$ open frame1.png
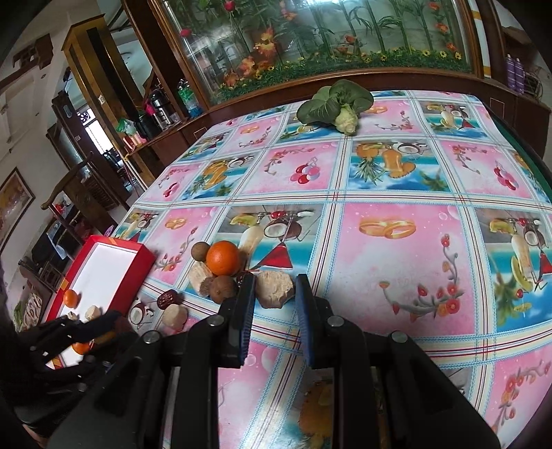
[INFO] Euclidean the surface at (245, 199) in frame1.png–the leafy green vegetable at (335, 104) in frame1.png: 0.214 metres.
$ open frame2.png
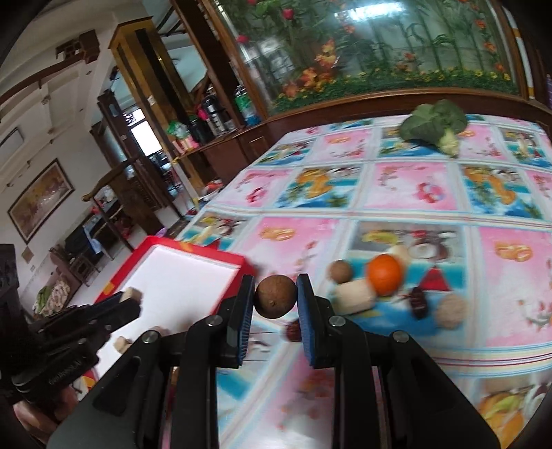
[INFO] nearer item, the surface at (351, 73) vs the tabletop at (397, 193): The tabletop at (397, 193).
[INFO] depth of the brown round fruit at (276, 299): 0.106 metres.
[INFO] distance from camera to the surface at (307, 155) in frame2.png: 0.453 metres.
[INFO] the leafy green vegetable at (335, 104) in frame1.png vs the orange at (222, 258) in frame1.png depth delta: 0.112 metres.
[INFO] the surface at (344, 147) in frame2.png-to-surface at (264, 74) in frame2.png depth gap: 0.764 metres.
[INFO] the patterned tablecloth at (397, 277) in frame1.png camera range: 0.141 metres.
